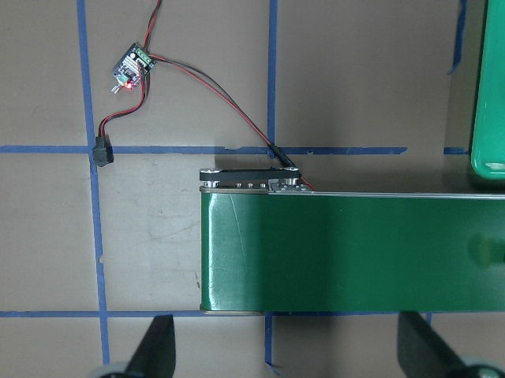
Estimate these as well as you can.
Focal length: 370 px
Based on the photo, the length of the black connector @ (102, 150) is estimated at 3.8 centimeters.
The black connector @ (102, 150) is at a depth of 47.1 centimeters.
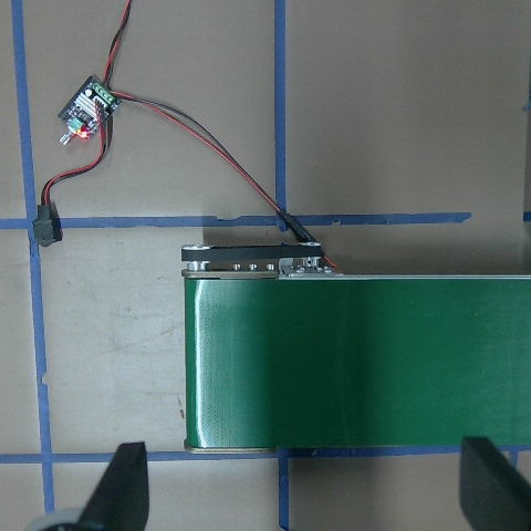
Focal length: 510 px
The black connector @ (47, 226) is at a depth of 47.5 centimeters.
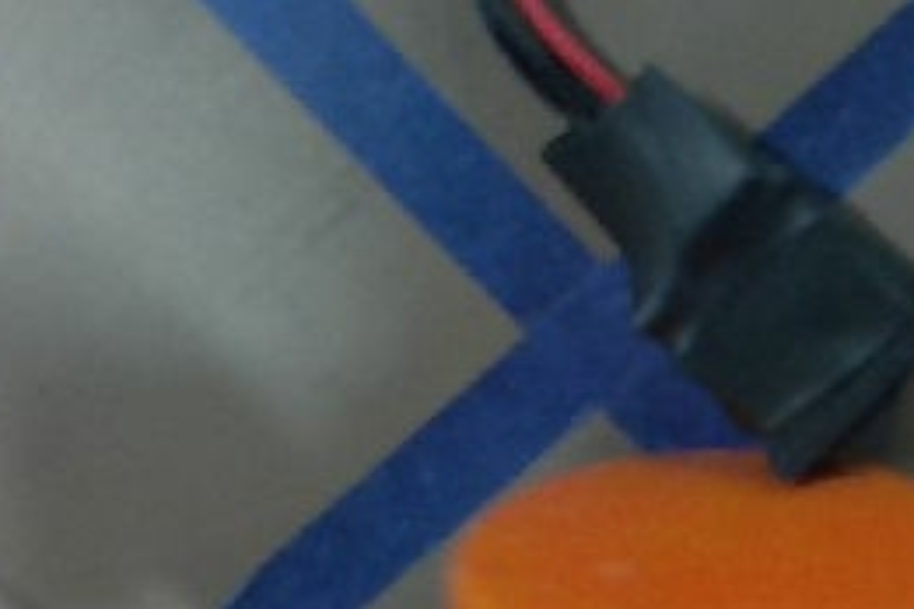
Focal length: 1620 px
The black connector is at a depth of 14.1 centimeters.
